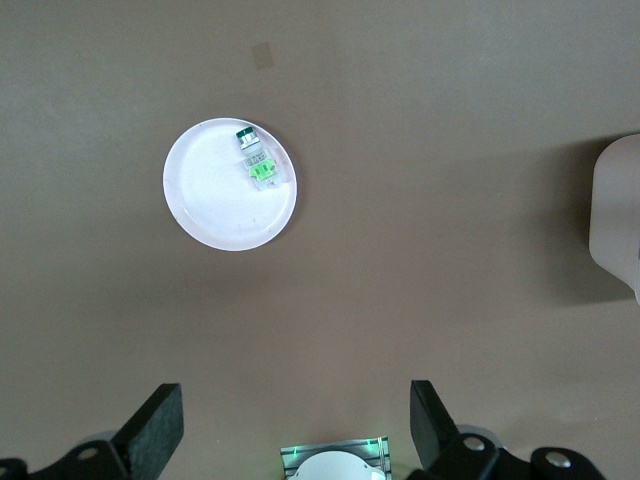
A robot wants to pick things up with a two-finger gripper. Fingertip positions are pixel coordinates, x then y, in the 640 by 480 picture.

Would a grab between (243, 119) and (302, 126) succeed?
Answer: No

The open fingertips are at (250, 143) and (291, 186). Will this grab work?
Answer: No

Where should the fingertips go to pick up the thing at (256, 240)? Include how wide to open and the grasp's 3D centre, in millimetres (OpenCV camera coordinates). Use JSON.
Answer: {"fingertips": [[261, 223], [276, 242]], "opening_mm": 35, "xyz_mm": [-79, -17, 572]}

